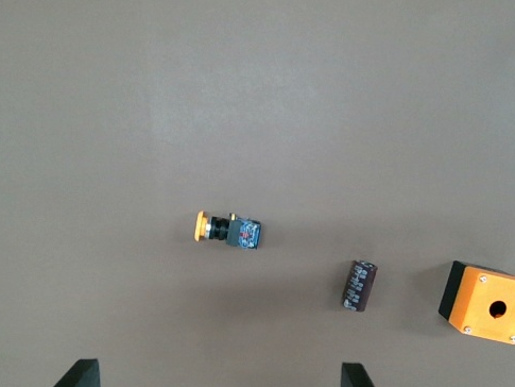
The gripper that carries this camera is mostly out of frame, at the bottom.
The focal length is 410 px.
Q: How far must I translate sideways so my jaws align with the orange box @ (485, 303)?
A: 29.3 cm right.
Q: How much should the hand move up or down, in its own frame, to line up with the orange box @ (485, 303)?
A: 7.3 cm down.
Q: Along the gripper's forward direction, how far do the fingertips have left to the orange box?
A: 31.3 cm.
